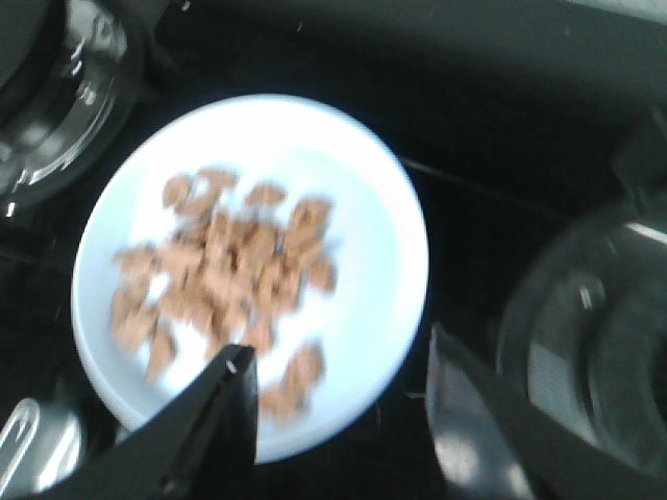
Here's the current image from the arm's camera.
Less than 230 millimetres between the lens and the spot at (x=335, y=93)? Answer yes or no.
No
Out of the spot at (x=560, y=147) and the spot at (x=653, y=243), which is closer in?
The spot at (x=653, y=243)
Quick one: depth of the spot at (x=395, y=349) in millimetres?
About 230 millimetres
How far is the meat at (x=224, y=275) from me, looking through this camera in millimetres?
About 273 millimetres
